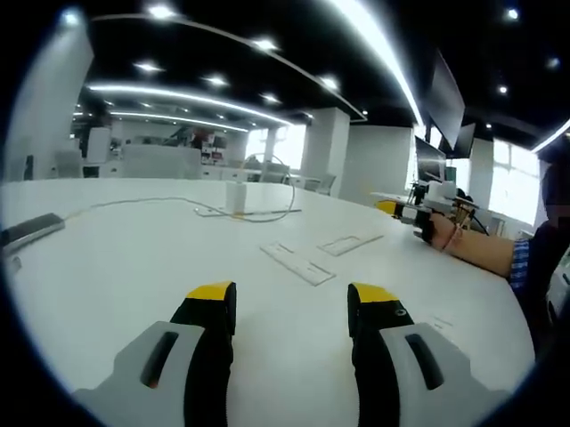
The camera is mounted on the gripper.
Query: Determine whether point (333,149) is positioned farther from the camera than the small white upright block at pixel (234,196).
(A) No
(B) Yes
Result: (B) Yes
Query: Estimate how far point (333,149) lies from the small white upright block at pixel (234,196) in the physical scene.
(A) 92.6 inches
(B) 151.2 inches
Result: (B) 151.2 inches
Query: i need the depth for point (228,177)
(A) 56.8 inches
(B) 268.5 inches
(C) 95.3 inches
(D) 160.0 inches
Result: (C) 95.3 inches
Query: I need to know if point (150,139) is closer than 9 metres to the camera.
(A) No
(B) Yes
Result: (B) Yes
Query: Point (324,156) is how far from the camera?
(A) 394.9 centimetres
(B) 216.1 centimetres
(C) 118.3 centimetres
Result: (A) 394.9 centimetres
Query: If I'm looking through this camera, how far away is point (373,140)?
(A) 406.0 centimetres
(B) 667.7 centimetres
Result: (A) 406.0 centimetres
